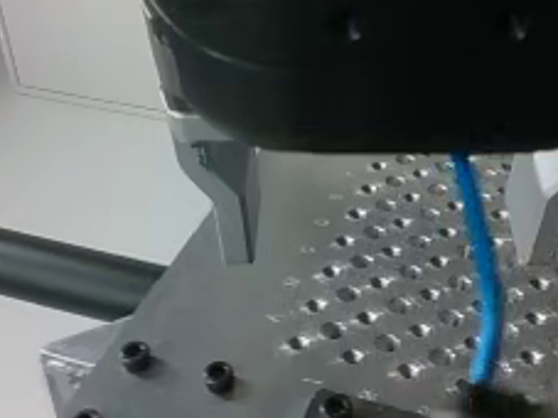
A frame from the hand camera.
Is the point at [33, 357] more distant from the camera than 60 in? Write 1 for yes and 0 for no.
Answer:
0
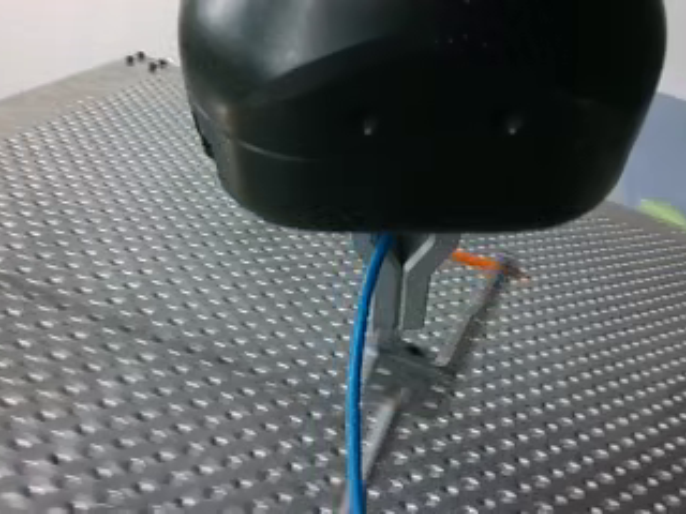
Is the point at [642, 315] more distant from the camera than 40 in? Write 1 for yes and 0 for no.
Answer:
0
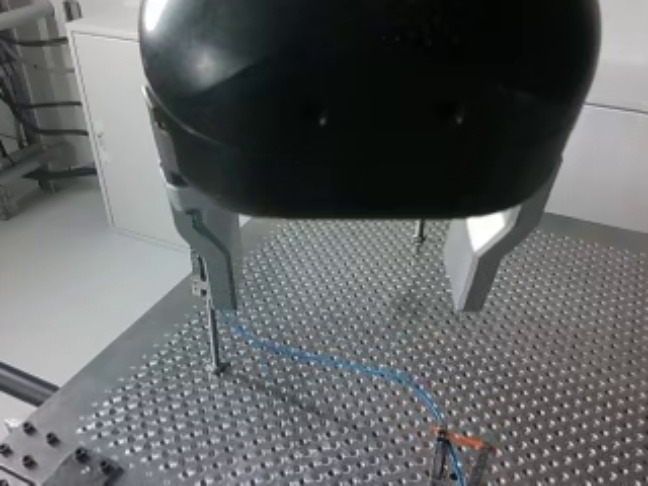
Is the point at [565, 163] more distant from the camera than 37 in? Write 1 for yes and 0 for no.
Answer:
1
